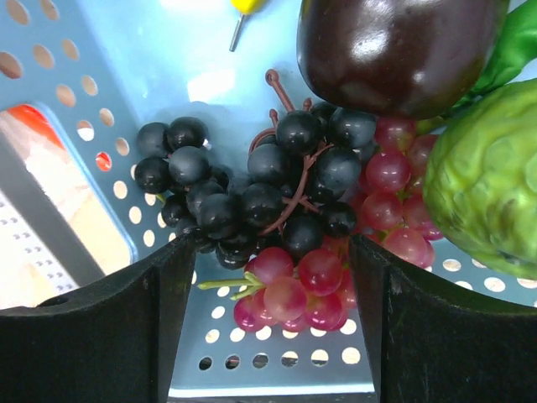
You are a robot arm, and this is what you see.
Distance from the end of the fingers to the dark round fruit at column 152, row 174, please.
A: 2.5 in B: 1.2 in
A: 2.5 in
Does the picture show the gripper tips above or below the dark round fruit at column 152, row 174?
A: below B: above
A: below
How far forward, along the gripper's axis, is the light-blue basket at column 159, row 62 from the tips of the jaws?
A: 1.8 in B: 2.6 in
B: 2.6 in
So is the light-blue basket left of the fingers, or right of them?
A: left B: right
A: left
